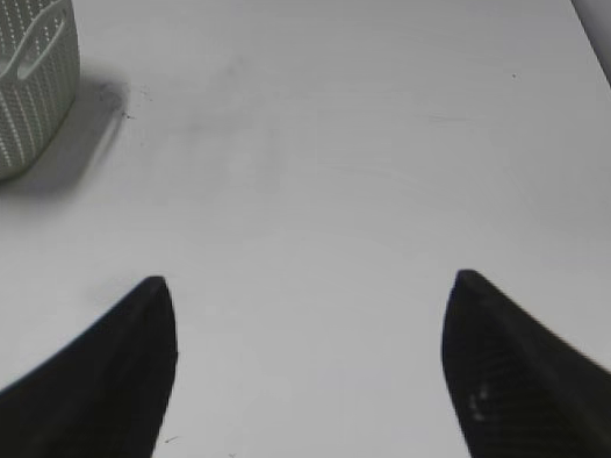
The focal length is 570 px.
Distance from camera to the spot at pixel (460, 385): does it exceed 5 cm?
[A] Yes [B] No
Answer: [A]
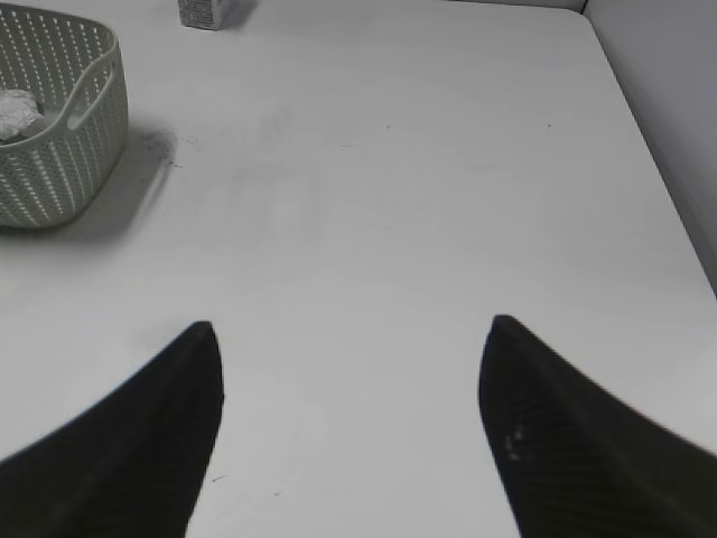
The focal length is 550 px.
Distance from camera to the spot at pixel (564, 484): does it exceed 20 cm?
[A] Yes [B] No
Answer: [B]
